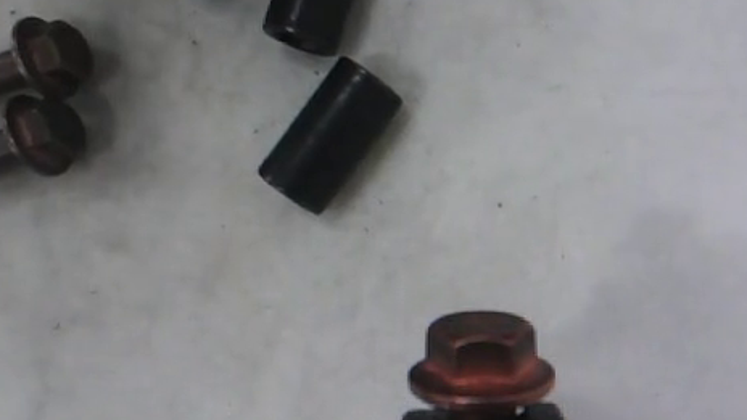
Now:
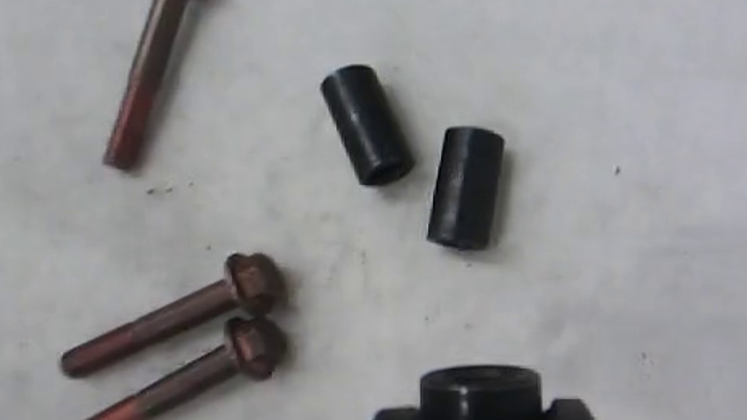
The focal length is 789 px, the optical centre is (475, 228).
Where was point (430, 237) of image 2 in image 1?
[267, 28]
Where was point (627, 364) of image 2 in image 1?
[482, 214]
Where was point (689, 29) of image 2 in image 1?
out of view
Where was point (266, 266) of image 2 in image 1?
[67, 37]
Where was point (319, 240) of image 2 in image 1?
[142, 19]
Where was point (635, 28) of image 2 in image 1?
out of view
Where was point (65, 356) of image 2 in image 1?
out of view
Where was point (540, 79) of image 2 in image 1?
out of view
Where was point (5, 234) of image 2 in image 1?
out of view
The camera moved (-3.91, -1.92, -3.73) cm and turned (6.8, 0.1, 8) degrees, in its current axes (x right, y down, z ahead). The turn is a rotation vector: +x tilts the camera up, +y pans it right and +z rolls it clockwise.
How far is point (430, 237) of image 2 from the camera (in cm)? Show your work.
Same point in image 1: (267, 28)
Lens distortion: small
Without the rotation = (267, 28) rotated by (-6.8, -0.1, -8) degrees = (251, 155)
Disparity in x = 251 - 430 = -179 px
Pixels from centre = 251 - 475 = -224 px
Depth = (focal length · move right - pixels from centre · move ahead) / disparity = (789 · (-3.91) - (-224) · (-3.73)) / (-179) = (-3084.99 - 835.52) / (-179) = -3920.51 / (-179) = 21.9 cm
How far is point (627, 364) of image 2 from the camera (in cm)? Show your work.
Same point in image 1: (482, 214)
Lens distortion: small
Without the rotation = (482, 214) rotated by (-6.8, -0.1, -8) degrees = (485, 307)
Disparity in x = 485 - 627 = -142 px
Pixels from centre = 485 - 475 = 10 px
Depth = (focal length · move right - pixels from centre · move ahead) / disparity = (789 · (-3.91) - 10 · (-3.73)) / (-142) = (-3084.99 - (-37.3)) / (-142) = -3047.69 / (-142) = 21.5 cm
